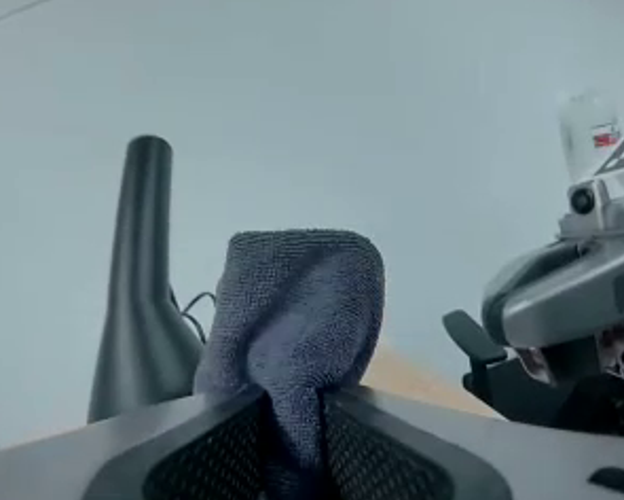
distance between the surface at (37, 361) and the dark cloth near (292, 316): 1348 mm
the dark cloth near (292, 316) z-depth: 106 mm
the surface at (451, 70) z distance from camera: 1177 mm
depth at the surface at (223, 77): 965 mm
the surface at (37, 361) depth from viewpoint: 917 mm
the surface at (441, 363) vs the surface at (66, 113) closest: The surface at (66, 113)
